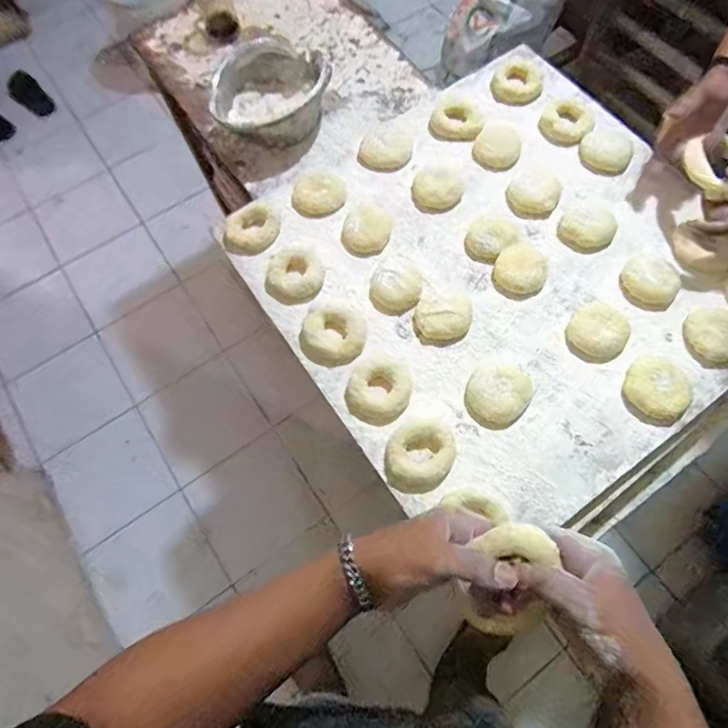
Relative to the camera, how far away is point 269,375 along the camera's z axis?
1.638 m

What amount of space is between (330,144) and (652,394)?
2.136ft

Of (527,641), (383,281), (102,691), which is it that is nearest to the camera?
(102,691)

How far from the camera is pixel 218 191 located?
126.0 cm

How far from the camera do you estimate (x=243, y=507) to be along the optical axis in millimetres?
1553

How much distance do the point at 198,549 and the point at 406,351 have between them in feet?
3.819

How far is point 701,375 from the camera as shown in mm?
587

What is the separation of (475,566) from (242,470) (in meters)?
1.294

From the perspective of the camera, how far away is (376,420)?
59.9cm

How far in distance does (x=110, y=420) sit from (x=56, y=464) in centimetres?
19.1

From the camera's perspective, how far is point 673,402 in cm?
56.5

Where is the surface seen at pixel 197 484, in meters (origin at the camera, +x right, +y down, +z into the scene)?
(-0.491, 0.357, 1.541)

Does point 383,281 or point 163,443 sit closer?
point 383,281

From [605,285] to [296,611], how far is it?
1.725ft

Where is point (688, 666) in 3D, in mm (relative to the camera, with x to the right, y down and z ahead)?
(698, 648, 1086)

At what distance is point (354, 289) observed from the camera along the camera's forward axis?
0.671m

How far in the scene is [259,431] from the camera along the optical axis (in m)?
1.574

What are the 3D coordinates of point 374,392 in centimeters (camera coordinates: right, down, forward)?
(1.3, 3.4, 60.5)

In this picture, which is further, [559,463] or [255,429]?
[255,429]

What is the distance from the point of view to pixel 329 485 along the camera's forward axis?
63.18 inches

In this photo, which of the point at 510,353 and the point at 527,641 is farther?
the point at 527,641

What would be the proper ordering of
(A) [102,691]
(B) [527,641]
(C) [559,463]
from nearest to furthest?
(A) [102,691] → (C) [559,463] → (B) [527,641]

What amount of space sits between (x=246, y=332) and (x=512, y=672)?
122.2 cm
